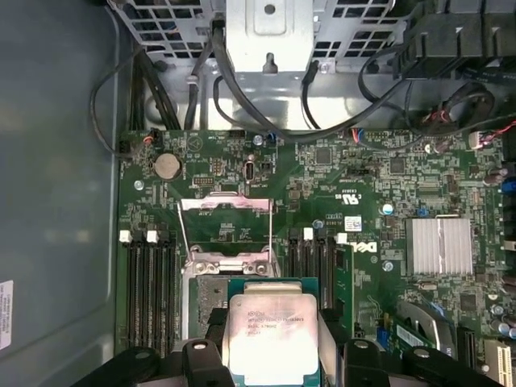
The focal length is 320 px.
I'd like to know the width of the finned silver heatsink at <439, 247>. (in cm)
4.8
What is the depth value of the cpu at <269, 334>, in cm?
15.4
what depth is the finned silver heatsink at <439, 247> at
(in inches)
9.3
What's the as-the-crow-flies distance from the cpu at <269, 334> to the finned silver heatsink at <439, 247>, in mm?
156
